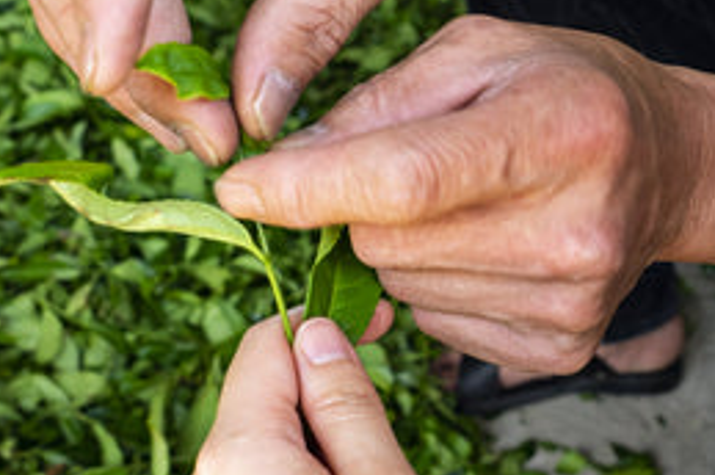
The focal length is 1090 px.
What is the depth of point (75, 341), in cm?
63.9
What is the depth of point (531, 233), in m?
0.351
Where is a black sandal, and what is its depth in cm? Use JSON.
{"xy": [586, 379], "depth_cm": 70.3}
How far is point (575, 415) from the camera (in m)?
0.701
